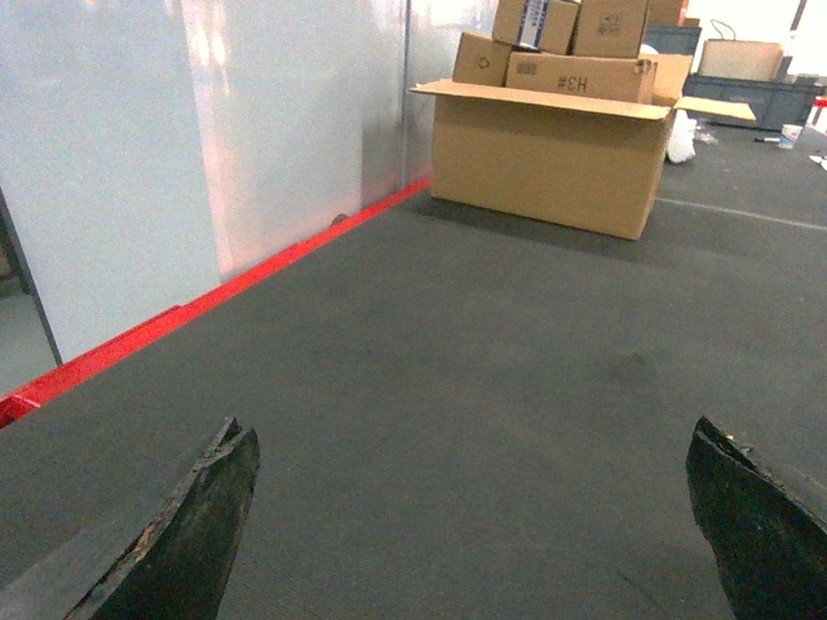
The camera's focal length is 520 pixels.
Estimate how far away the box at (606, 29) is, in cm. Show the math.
Real span: about 12.1 cm
Edges: (576, 29), (644, 29)
Apparent span = 644 - 576 = 68 px
Depth = focal length * real span / apparent span = 520 * 12.1 / 68 = 92.5 cm
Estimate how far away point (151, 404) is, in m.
0.53
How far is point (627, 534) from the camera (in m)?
0.42
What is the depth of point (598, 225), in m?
1.05
